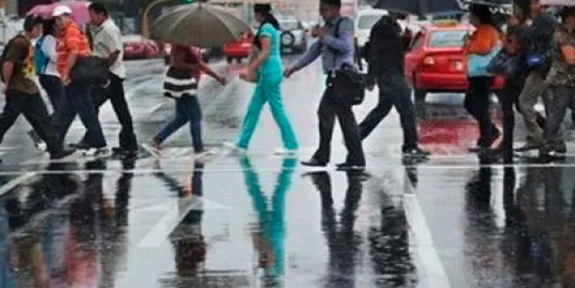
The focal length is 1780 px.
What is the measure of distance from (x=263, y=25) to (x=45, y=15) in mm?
3477

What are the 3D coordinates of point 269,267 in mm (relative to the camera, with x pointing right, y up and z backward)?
(-111, -753, -10862)

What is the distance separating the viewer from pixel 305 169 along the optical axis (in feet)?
55.4

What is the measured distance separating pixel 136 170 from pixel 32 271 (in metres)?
6.36

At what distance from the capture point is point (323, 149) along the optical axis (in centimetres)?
1705

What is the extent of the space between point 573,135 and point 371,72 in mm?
4018

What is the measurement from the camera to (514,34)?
17734 millimetres

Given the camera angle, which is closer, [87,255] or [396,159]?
[87,255]

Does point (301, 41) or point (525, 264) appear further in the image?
point (301, 41)

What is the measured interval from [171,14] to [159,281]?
8.77 metres

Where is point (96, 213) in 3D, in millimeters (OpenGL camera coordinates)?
(-1485, -536, -13836)

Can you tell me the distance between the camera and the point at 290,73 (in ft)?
58.5

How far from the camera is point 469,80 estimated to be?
18423mm

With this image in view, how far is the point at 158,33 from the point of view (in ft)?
60.5

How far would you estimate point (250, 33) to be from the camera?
1951 centimetres

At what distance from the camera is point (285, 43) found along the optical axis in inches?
2657

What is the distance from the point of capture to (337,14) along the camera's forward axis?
17059mm

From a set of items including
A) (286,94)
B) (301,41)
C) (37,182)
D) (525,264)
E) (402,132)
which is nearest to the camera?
(525,264)

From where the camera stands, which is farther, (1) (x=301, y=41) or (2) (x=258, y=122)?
(1) (x=301, y=41)

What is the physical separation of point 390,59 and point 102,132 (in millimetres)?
4230

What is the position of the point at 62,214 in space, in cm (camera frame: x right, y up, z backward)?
(-175, -55, -1386)

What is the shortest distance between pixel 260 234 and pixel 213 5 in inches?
316

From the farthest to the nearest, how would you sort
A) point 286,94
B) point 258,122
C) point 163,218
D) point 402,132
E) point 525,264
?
point 286,94, point 258,122, point 402,132, point 163,218, point 525,264
